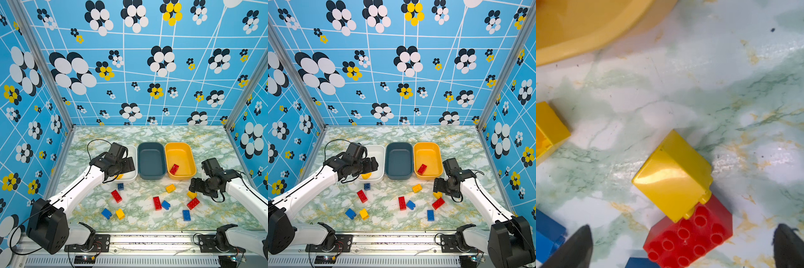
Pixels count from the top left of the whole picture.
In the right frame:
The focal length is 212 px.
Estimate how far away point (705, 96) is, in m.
0.142
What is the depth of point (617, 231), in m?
0.188
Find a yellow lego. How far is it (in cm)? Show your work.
Pixel: (674, 175)
Endpoints: (651, 154), (703, 204)
Size in pixels = √((703 - 651)² + (204 - 154)²) = 72 px
Physical size ≈ 4.3 cm
Distance = focal length · physical size / size in pixels = 212 · 4.3 / 72 = 12.7 cm
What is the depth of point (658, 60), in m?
0.142
